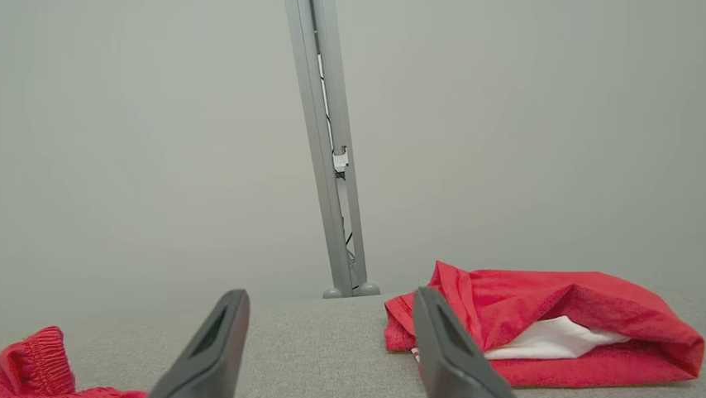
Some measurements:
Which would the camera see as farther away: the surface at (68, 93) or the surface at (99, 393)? the surface at (68, 93)
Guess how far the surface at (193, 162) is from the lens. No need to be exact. 715 millimetres
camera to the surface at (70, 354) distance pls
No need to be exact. 408 millimetres
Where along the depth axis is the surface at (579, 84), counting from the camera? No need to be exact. 666 millimetres
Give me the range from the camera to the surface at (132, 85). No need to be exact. 680 millimetres
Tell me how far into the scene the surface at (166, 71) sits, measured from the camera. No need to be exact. 674 millimetres
